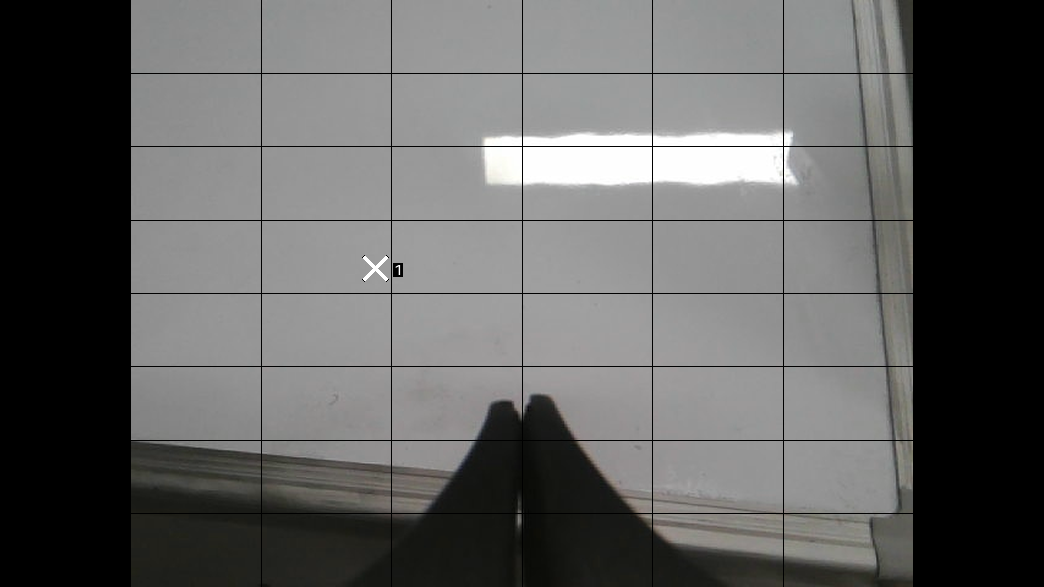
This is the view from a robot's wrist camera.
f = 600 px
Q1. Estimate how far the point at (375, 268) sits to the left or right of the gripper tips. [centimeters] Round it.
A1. left 7 centimetres

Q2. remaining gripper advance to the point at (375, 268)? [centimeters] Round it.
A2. 16 centimetres

